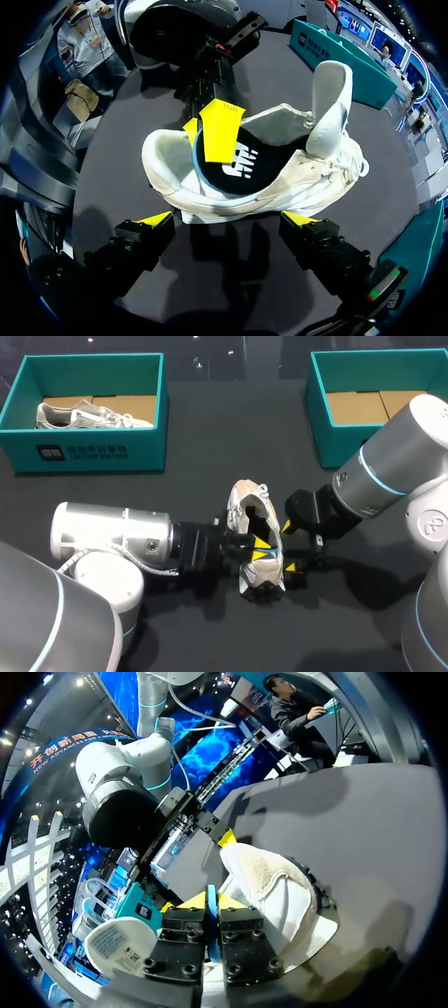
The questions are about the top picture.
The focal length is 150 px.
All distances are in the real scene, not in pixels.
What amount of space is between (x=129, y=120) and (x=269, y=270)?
1.196 ft

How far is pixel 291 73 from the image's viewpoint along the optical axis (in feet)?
1.09

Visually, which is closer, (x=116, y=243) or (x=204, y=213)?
(x=116, y=243)

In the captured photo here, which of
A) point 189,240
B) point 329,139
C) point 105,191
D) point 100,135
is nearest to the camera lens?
point 329,139

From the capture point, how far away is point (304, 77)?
13.05 inches

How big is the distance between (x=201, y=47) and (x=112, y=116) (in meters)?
0.31

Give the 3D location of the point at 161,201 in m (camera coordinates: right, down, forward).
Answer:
(-0.092, 0.056, 0.189)

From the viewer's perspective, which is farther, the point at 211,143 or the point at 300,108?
the point at 300,108

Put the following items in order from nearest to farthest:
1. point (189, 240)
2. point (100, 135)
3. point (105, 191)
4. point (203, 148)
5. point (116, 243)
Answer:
point (116, 243) < point (203, 148) < point (189, 240) < point (105, 191) < point (100, 135)

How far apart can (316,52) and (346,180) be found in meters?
0.42

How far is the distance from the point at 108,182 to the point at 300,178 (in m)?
0.28

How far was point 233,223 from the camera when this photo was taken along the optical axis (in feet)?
0.58

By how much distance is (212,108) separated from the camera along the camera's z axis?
8.9 cm

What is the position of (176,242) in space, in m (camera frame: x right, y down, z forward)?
(-0.067, 0.105, 0.165)

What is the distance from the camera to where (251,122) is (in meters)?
0.12

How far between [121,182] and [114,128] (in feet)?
0.46

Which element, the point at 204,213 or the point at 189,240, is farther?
the point at 189,240

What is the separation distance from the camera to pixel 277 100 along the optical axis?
275mm

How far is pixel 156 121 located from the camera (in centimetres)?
25.4

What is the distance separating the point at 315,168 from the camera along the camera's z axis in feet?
0.32

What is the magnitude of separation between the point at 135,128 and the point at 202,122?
8.69 inches

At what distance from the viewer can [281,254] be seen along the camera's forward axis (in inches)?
6.12

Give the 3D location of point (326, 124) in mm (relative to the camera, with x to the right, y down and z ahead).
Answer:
(53, -20, 65)
